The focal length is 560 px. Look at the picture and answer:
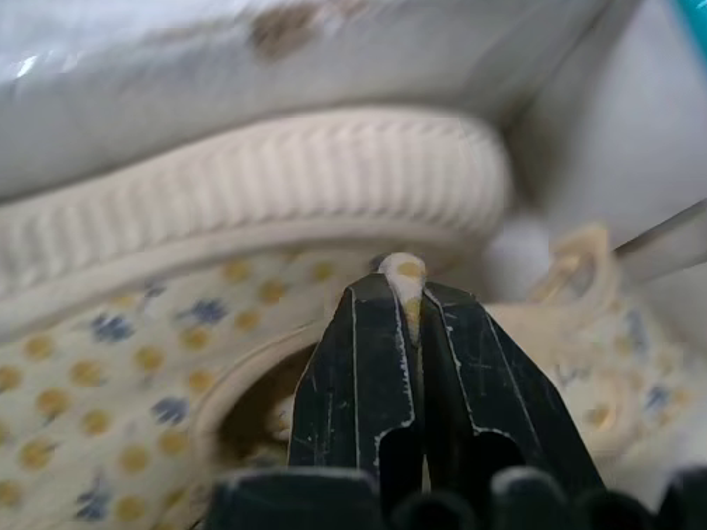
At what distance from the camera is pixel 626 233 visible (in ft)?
0.49

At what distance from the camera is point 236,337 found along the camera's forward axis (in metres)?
0.11

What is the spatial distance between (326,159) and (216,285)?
3.2cm

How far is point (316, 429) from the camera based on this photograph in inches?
2.55

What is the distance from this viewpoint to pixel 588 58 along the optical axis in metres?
0.14

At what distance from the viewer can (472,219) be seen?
0.12 m

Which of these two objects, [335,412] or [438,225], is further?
[438,225]

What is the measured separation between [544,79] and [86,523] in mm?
154

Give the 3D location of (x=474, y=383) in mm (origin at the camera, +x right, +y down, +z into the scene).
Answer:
(15, 15, 69)

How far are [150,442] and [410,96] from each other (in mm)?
92

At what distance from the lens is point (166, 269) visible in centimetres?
10.3

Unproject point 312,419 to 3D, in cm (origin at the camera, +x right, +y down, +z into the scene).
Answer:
(-0.5, 1.9, 6.6)

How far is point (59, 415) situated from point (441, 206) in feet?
0.28

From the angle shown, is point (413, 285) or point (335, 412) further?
point (413, 285)

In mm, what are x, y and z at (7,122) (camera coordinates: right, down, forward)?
(-59, -24, 94)

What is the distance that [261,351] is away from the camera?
0.373ft

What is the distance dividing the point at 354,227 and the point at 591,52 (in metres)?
0.08

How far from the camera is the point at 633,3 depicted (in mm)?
123

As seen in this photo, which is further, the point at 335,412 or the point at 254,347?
the point at 254,347

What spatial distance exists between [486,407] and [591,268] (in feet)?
0.27

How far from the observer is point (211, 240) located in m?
0.10
